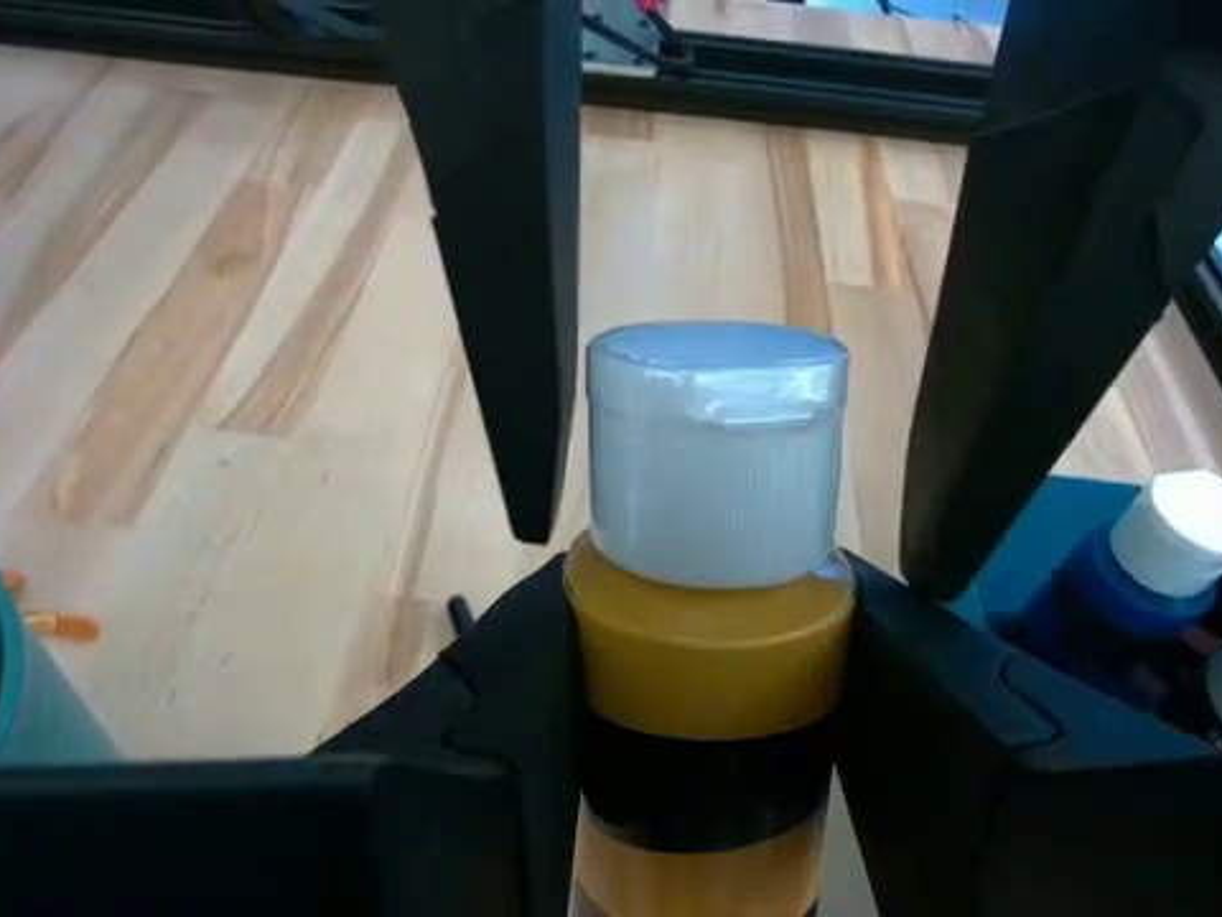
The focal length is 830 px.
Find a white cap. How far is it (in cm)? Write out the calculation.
Location: (714, 393)
Edge pixels: (591, 454), (838, 454)
Apparent size = 838 - 591 = 247 px
Actual size ≈ 2.4 cm
Distance from the camera = focal length · actual size / apparent size = 830 · 2.4 / 247 = 8.1 cm
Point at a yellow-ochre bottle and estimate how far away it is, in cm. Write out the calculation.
Location: (709, 582)
Edge pixels: (579, 620), (849, 620)
Apparent size = 849 - 579 = 270 px
Actual size ≈ 2.7 cm
Distance from the camera = focal length · actual size / apparent size = 830 · 2.7 / 270 = 8.3 cm
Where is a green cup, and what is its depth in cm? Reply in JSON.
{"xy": [47, 729], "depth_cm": 14.4}
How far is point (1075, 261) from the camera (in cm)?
7.2
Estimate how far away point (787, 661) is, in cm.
7.9
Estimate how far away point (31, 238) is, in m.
0.388
